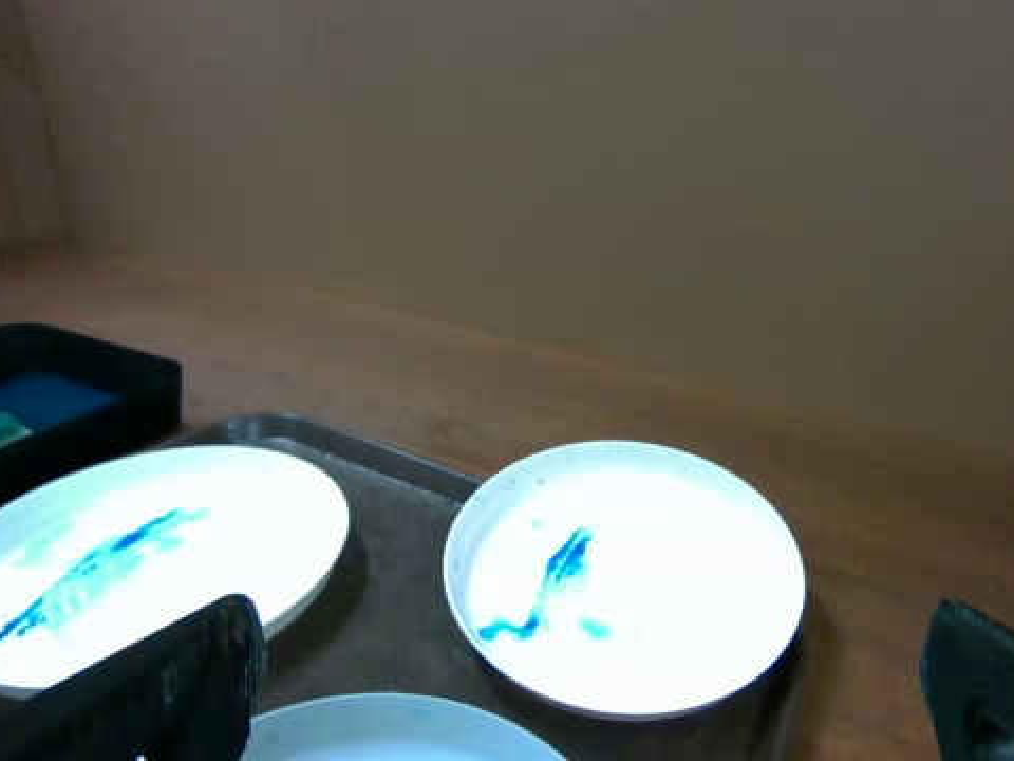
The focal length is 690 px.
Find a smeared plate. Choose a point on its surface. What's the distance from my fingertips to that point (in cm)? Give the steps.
Where the fingertips would meet: pixel (592, 629), depth: about 9.5 cm
Smeared plate: pixel (626, 578), depth: about 36.6 cm
Ahead = object depth - fingertip depth = 36.6 - 9.5 = 27.1 cm
Right of the fingertips: about 1.8 cm
Down from the fingertips: about 7.2 cm
Total distance = sqrt(ahead^2 + right^2 + down^2) = sqrt(27.1^2 + 1.8^2 + 7.2^2) = 28.1 cm
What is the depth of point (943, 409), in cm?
57.1
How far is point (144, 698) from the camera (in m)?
0.070
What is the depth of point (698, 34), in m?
0.538
